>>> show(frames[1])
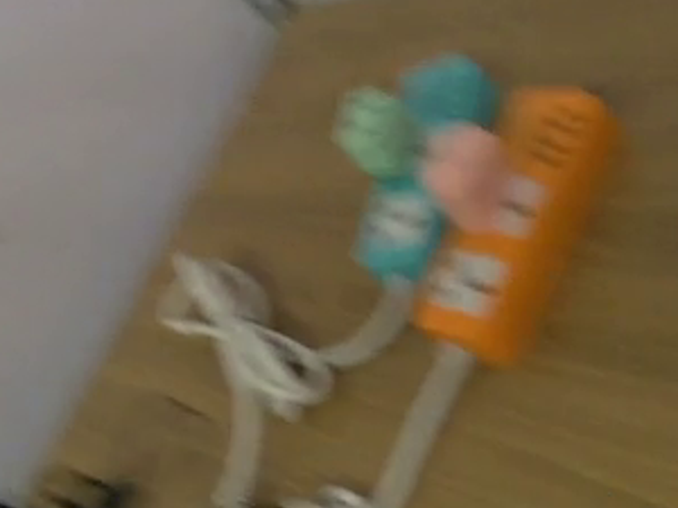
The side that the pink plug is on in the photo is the right.
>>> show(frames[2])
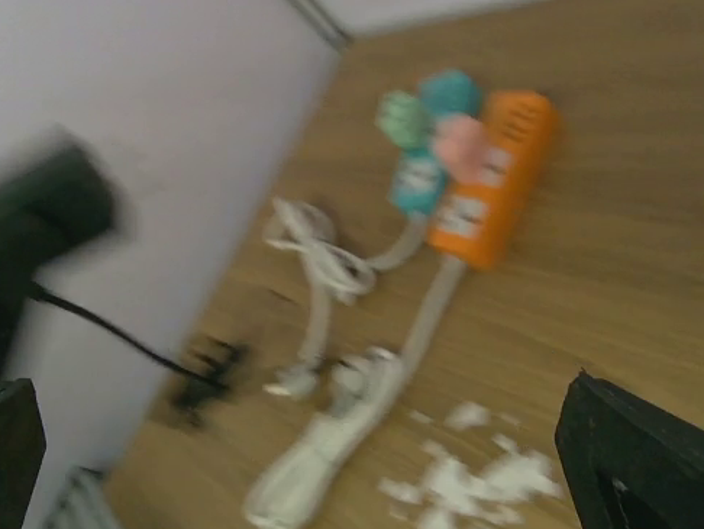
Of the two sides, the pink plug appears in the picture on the right.
